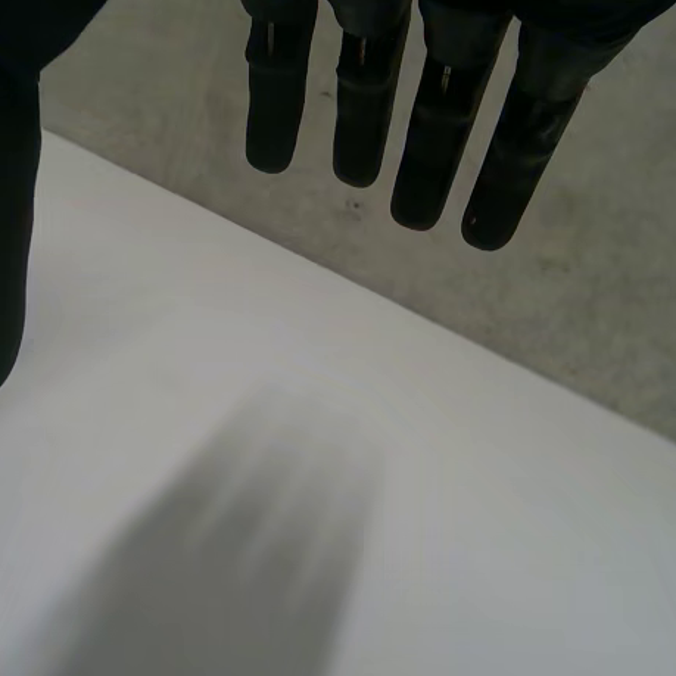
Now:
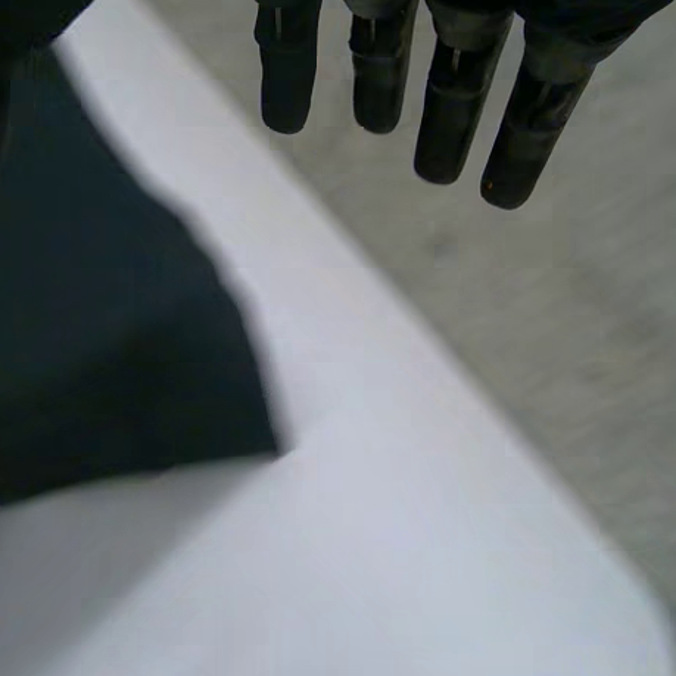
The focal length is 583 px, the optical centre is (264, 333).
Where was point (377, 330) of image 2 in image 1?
[328, 303]
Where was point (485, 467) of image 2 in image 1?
[481, 387]
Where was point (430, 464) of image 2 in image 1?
[428, 400]
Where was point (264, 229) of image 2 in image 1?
[183, 250]
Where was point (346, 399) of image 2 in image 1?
[322, 368]
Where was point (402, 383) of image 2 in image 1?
[371, 340]
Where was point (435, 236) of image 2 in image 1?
[346, 201]
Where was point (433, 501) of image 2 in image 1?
[444, 430]
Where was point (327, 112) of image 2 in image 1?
[203, 131]
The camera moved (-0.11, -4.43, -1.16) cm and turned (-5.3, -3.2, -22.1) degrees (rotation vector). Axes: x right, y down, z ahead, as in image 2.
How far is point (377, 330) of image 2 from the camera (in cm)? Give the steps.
In image 1: (328, 303)
Lens distortion: small
Corrected for the turn = (328, 303) rotated by (5.3, 3.2, 22.1) degrees = (378, 282)
Disparity in y = 282 - 330 = -48 px
Pixels from centre = 282 - 333 = -51 px
Depth = (focal length × move down - pixels from centre × move ahead) / disparity = (583 × (-4.43) - (-51) × (-1.16)) / (-48) = (-2582.69 - 59.16) / (-48) = -2641.85 / (-48) = 55.0 cm
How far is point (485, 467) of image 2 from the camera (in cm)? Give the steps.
In image 1: (481, 387)
Lens distortion: small
Corrected for the turn = (481, 387) rotated by (5.3, 3.2, 22.1) degrees = (489, 419)
Disparity in y = 419 - 467 = -48 px
Pixels from centre = 419 - 333 = 86 px
Depth = (focal length × move down - pixels from centre × move ahead) / disparity = (583 × (-4.43) - 86 × (-1.16)) / (-48) = (-2582.69 - (-99.76)) / (-48) = -2482.93 / (-48) = 51.7 cm
